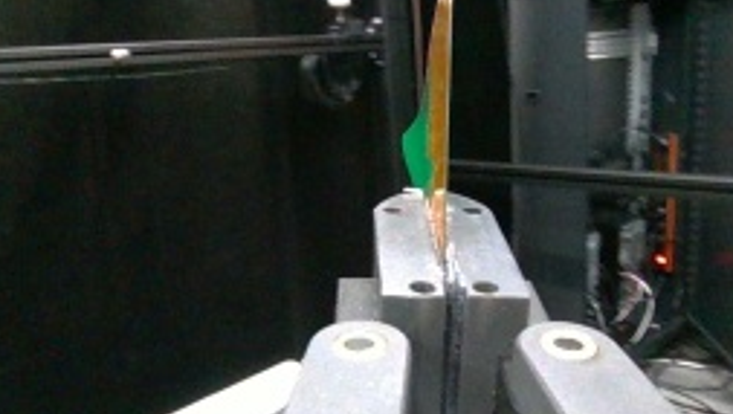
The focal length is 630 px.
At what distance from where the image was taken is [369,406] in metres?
0.061

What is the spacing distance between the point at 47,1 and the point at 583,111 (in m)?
1.162

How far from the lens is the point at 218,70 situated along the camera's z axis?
137.4 cm

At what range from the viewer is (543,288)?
169.2 centimetres

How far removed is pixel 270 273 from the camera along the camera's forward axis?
1.525 meters

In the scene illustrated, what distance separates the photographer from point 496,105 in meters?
1.490

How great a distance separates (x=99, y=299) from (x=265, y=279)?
0.381 m

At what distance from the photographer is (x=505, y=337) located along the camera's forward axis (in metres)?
0.079

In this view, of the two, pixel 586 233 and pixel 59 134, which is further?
pixel 586 233

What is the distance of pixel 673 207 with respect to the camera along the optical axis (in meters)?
1.941

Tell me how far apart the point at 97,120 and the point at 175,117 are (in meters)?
0.159

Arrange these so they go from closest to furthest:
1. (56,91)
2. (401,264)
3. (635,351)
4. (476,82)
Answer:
(401,264), (56,91), (476,82), (635,351)

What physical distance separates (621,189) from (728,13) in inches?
33.99

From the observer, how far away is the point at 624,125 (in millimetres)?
1961

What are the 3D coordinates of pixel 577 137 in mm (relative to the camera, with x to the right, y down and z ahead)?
(516, -169, 1535)

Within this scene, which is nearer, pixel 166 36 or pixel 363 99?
pixel 166 36

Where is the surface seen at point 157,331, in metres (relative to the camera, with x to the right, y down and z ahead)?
(-0.454, 0.272, 1.367)

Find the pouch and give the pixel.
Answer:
(438, 108)
